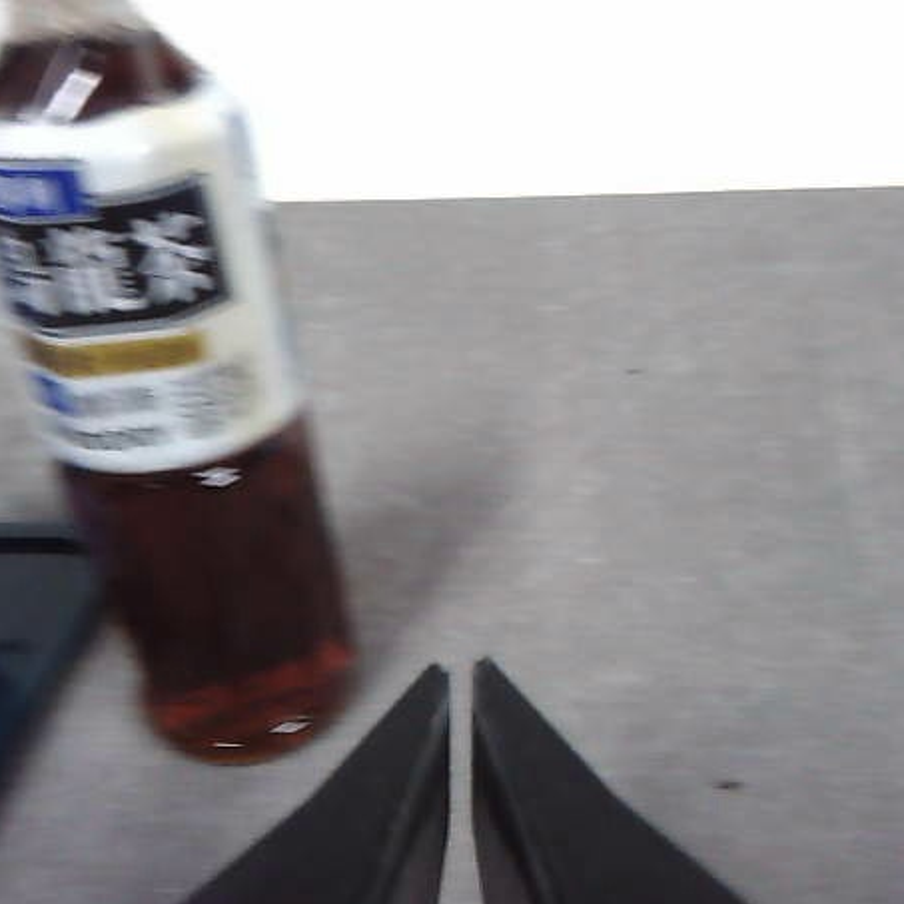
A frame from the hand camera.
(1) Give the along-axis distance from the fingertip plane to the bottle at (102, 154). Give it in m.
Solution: around 0.072 m
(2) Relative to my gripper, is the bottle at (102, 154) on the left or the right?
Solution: left
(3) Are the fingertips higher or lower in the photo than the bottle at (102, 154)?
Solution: lower
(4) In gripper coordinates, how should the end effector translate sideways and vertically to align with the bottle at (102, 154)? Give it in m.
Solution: 0.066 m to the left, 0.067 m up
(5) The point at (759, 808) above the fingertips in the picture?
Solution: no
